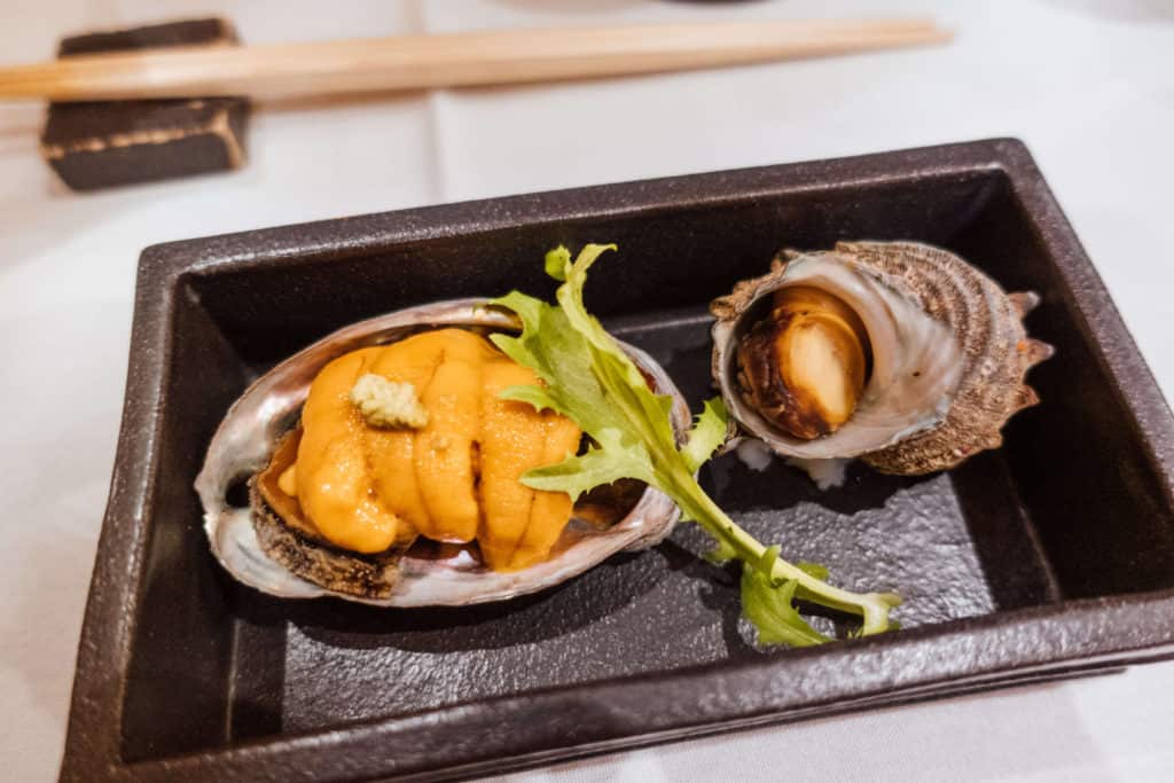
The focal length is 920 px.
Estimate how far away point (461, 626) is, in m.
0.19
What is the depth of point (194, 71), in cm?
24.4
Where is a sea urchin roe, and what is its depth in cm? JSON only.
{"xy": [431, 453], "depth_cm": 16.4}
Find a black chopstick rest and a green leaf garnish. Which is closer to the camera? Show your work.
Black chopstick rest: pixel (145, 123), depth ≈ 24.4 cm
Green leaf garnish: pixel (655, 448), depth ≈ 17.6 cm
Compare the depths: 17.6 < 24.4
Closer to the camera: green leaf garnish
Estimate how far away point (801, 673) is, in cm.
15.4
